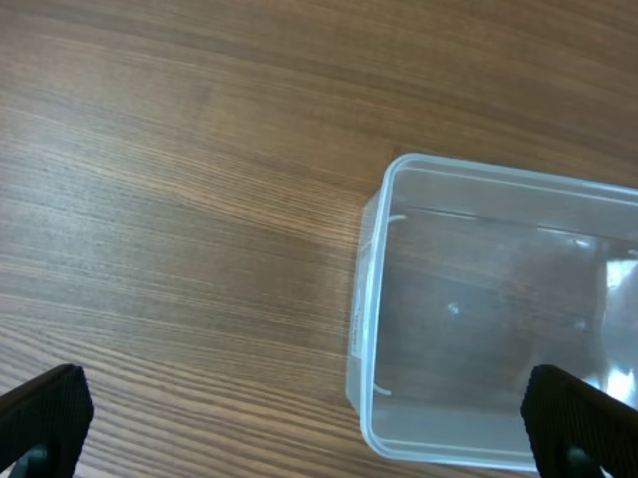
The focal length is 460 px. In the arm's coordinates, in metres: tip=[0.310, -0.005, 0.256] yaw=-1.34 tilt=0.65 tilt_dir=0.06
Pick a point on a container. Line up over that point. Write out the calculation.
Container: pixel (529, 270)
Spot straight below the gripper: (263, 329)
Gap right in the image ≈ 0.228 m
Gap up in the image ≈ 0.052 m
Image right, in the arm's axes = (cos(yaw), sin(yaw)) = (cos(-1.34), sin(-1.34)) = (0.229, -0.973)
Image up, in the arm's axes = (-sin(yaw), cos(yaw)) = (0.973, 0.229)
Move = gap right × image right + gap up × image up = 0.228 × (0.229, -0.973) + 0.052 × (0.973, 0.229) = (0.103, -0.210) m
Goal = tip + move = (0.310, -0.005) + (0.103, -0.210) = (0.413, -0.215) m
Length of the move = √(0.103² + (-0.210)²) = 0.234 m
Lined up to begin with (within 0.02 m)? 0.234 ≥ 0.02, so no
